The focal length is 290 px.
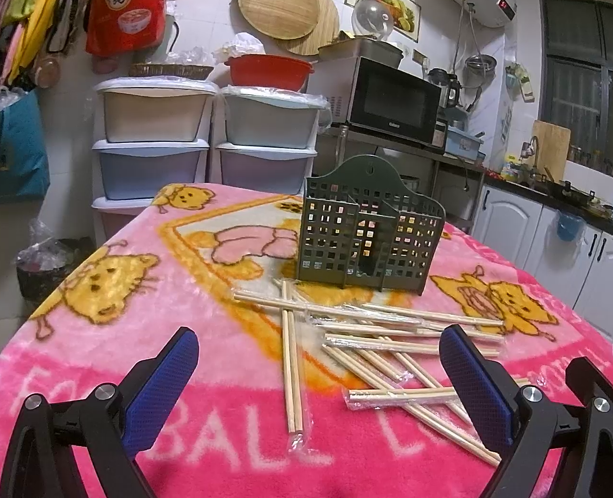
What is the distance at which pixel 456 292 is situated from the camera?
39.1 cm

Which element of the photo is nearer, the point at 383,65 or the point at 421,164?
the point at 383,65

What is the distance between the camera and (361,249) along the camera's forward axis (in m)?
0.359

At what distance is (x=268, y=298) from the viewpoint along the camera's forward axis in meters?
0.295

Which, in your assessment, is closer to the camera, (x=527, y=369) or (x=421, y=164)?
(x=527, y=369)

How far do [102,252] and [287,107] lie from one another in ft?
2.135

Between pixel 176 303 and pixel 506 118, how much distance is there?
95.84 inches

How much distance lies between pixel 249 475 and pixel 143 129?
81.5 centimetres

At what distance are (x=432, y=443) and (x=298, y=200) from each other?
0.672 meters

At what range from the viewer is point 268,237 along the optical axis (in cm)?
48.6

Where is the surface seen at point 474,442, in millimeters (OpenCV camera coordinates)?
(120, 140, 152)

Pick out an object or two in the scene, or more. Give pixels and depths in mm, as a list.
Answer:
- green caddy [370, 239]: 353 mm
- pink blanket [219, 449]: 144 mm

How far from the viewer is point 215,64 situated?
837mm

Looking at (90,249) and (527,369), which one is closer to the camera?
(527,369)

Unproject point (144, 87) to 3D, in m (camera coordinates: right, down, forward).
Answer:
(-0.419, -0.414, 0.590)

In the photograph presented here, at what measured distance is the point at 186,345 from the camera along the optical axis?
3.92 inches

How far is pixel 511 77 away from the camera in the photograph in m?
1.516

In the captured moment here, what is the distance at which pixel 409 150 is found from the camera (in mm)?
1102
